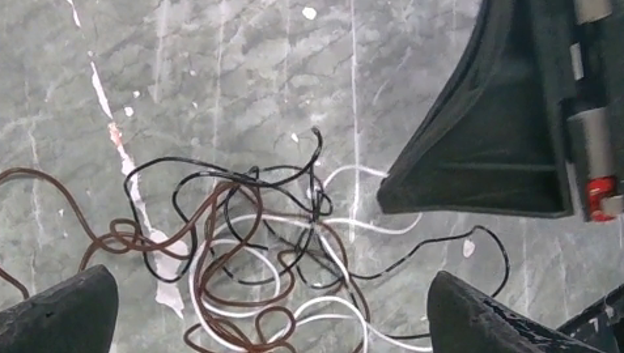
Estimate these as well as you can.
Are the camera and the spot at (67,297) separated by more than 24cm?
no

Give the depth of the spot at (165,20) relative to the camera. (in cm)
26.2cm

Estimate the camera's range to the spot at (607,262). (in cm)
39.2cm

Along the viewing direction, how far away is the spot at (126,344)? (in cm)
22.9cm

